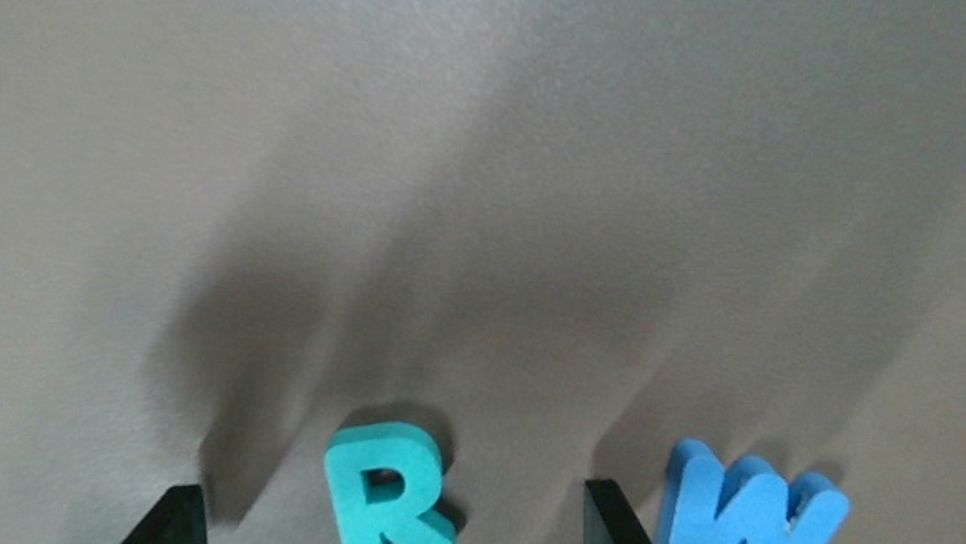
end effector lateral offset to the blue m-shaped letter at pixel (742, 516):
3.2 in to the right
